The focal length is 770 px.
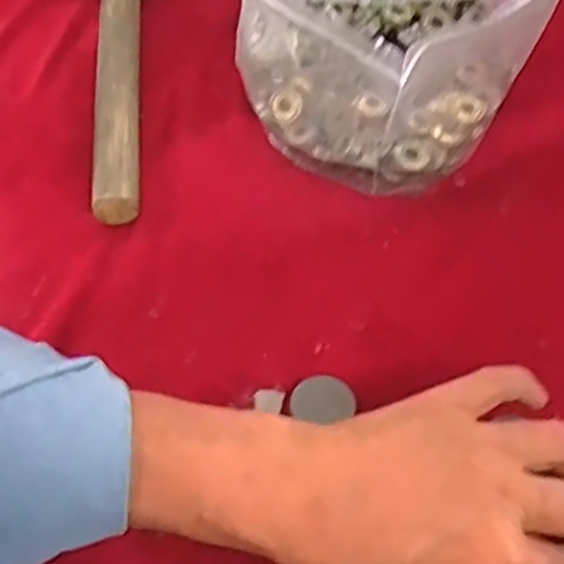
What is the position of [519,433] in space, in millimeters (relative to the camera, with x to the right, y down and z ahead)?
(101, 64, 346)

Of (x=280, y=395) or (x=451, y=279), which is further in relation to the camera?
(x=451, y=279)

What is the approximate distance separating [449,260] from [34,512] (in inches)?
10.91

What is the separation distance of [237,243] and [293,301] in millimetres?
50

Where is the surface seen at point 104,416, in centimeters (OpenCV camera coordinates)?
(-7.3, 5.5, 31.7)

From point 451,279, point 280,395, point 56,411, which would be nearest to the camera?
point 56,411

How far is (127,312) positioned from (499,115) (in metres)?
0.274

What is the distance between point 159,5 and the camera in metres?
0.586

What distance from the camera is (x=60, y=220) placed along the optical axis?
0.466 m

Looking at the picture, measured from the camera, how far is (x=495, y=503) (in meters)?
0.312

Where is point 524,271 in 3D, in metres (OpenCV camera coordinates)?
(0.141, -0.007, 0.468)

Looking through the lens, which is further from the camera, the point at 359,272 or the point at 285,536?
the point at 359,272

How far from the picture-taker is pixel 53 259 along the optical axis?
45.2 cm

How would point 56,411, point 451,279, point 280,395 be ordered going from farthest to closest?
point 451,279 → point 280,395 → point 56,411

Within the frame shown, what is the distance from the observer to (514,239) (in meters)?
0.477

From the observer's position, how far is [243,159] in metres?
0.499

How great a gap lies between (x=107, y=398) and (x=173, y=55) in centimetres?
31.8

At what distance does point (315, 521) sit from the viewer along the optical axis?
0.315 meters

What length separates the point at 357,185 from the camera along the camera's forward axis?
1.596ft

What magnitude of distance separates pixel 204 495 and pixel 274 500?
0.029 m

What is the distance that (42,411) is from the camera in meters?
0.310

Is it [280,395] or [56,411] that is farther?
[280,395]

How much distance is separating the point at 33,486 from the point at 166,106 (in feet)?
0.965
